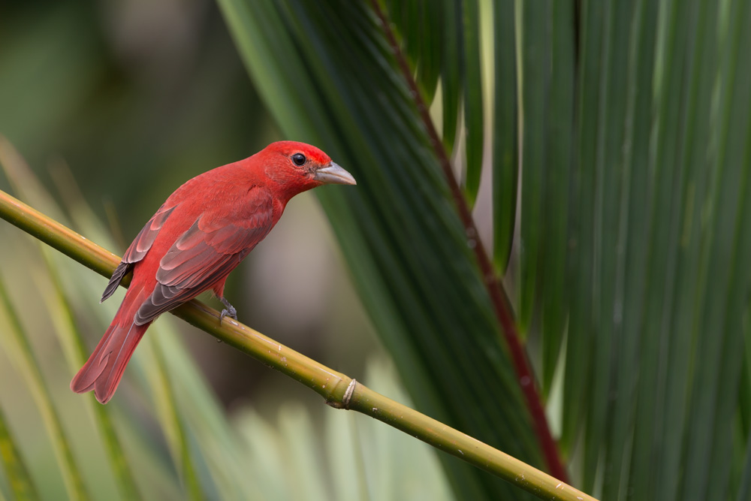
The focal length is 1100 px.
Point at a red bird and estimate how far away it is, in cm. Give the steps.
Pixel: (199, 245)
Edges: (70, 382), (303, 143)
Size in the image = √((303 - 70)² + (382 - 143)²) = 334 px
Physical size ≈ 15.5 cm
Depth = focal length · physical size / size in the image = 1100 · 15.5 / 334 = 51.0 cm
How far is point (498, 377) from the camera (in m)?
0.486
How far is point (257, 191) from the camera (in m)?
0.553
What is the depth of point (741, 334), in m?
0.459
